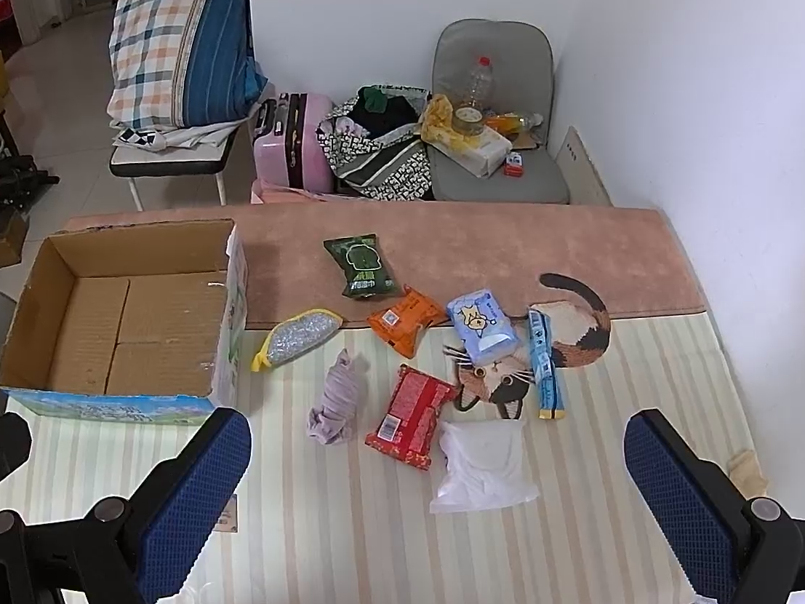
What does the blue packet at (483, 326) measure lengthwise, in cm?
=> I make the blue packet at (483, 326) about 10.0 centimetres.
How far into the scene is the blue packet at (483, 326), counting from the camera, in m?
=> Looks like 0.602 metres.
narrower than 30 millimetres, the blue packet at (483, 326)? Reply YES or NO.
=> NO
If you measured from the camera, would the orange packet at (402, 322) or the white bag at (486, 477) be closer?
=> The white bag is in front.
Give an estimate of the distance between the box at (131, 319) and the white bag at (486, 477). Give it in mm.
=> approx 532 millimetres
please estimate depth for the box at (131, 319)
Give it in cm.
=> The depth is 54.6 centimetres.
